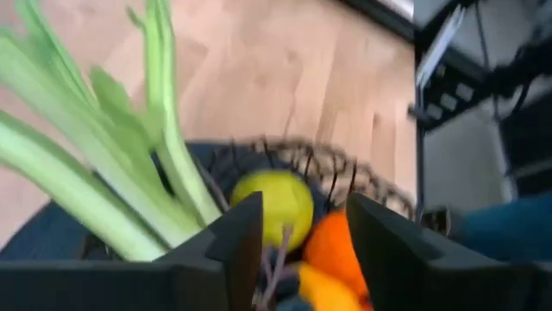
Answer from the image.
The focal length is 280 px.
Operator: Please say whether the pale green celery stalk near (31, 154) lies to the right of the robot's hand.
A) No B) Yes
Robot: A
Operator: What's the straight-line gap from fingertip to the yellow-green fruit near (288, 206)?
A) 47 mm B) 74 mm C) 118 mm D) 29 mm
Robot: C
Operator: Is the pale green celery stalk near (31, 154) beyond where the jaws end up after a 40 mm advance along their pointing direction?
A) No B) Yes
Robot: A
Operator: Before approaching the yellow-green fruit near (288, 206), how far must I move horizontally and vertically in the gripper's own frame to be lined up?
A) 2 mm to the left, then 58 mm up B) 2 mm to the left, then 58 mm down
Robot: B
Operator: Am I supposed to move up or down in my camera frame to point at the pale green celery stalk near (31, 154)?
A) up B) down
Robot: A
